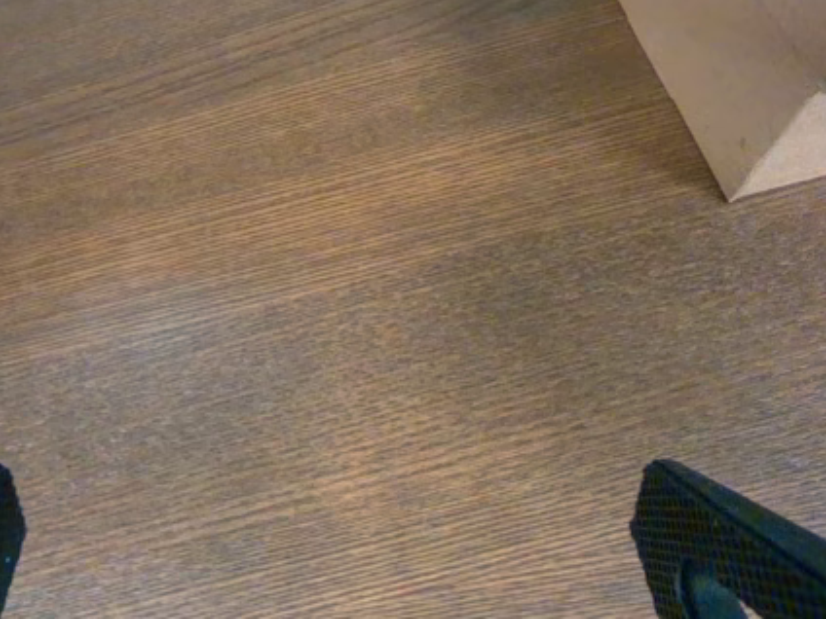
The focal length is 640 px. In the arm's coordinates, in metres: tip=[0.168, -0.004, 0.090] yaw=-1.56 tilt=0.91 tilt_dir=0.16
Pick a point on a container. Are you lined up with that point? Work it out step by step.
Container: at (774, 26)
Spot straight below the gripper: (397, 528)
Error right in the image ≈ 0.109 m
Error up in the image ≈ 0.119 m
Image right, in the arm's axes = (cos(yaw), sin(yaw)) = (cos(-1.56), sin(-1.56)) = (0.011, -1.000)
Image up, in the arm's axes = (-sin(yaw), cos(yaw)) = (1.000, 0.011)
Move = error right * image right + error up * image up = 0.109 * (0.011, -1.000) + 0.119 * (1.000, 0.011) = (0.120, -0.108) m
Goal = tip + move = (0.168, -0.004) + (0.120, -0.108) = (0.288, -0.112) m
Length of the move = sqrt(0.120^2 + (-0.108)^2) = 0.161 m
Lined up (within 0.02 m)? 0.161 >= 0.02, so no
